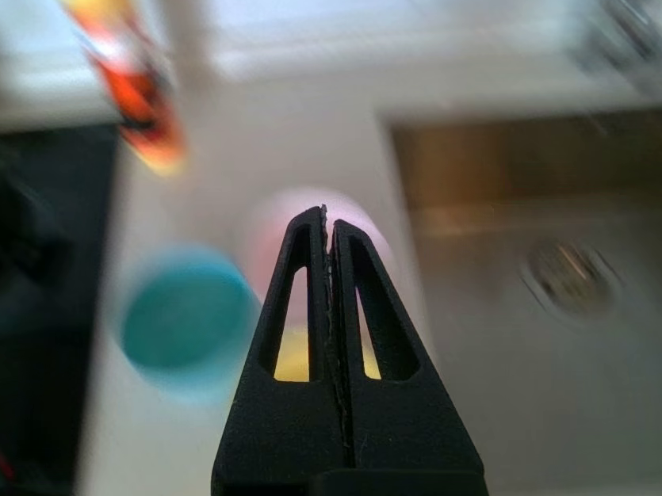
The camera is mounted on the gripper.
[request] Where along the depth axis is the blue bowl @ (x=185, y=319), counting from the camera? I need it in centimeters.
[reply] 44.1 centimeters
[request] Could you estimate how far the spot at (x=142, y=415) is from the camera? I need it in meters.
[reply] 0.414 meters
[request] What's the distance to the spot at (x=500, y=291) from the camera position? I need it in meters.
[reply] 0.695 meters
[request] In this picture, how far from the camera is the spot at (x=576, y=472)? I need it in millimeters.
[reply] 580 millimeters
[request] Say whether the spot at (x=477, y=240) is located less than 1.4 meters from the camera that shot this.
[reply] Yep
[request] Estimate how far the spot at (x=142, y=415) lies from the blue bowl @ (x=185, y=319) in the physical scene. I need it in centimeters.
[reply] 8.7 centimeters
